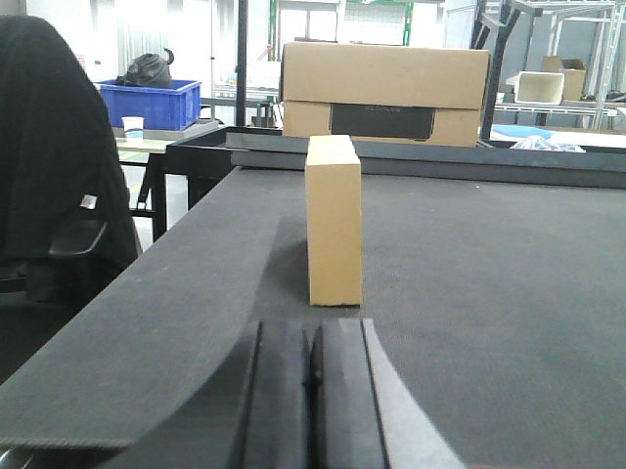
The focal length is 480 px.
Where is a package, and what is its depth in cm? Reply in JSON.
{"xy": [333, 220], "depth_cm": 48.1}
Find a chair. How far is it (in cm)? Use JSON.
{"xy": [58, 195], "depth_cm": 108.0}
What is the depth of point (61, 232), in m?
1.05
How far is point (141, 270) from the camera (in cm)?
57.3
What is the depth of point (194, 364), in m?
0.39
